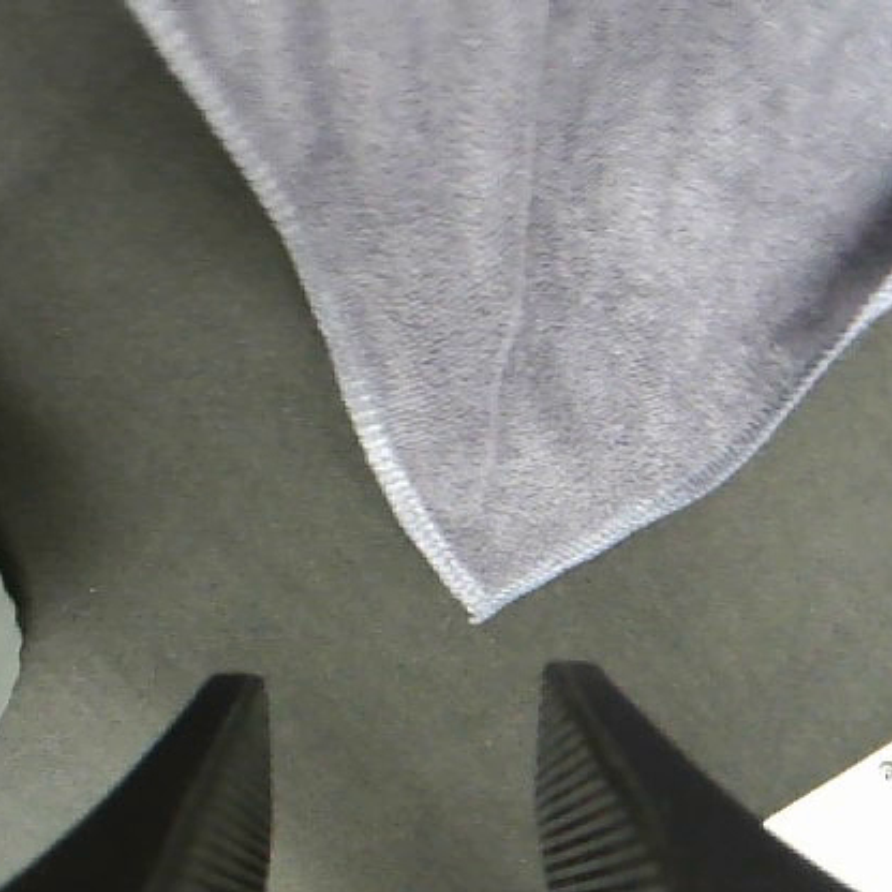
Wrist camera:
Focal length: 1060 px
**Question:** How far ahead of your fingertips is the towel near [571, 281], counting only the way the gripper faces (cm)? Roughly is fine.
**Answer:** The remaining forward travel before the fingers are even with the towel near [571, 281] is 13 cm.

**Question:** left or right of the jaws: the towel near [571, 281]
**Answer:** From the hand's current position, the towel near [571, 281] is to the right.

**Question:** how far up or down should you move the gripper, in its own frame, to line up on the towel near [571, 281] (cm)? Roughly is fine.
**Answer:** According to the wrist camera, the towel near [571, 281] sits relative to the claw's center line at 3 cm up.

